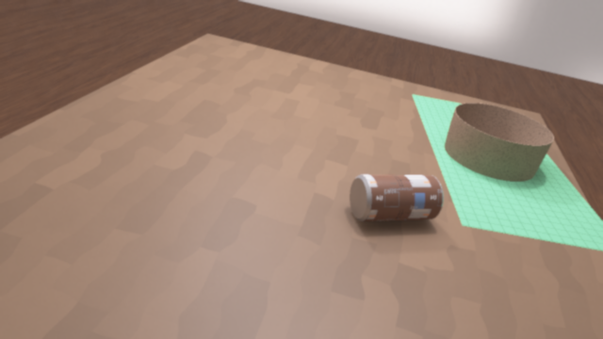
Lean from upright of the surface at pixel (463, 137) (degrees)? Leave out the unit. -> 2
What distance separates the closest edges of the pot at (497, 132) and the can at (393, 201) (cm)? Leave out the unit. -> 19.8
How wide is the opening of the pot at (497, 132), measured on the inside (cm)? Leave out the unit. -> 18.4
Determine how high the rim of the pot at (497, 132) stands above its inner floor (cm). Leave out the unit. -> 7.6
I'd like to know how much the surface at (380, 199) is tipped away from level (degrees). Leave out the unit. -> 59
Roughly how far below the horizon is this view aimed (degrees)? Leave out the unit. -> 29
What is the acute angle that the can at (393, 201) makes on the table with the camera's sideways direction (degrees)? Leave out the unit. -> 16
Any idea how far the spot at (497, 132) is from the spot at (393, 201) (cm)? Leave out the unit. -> 47.9
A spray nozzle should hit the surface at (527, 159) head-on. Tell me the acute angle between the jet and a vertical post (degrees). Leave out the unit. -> 88
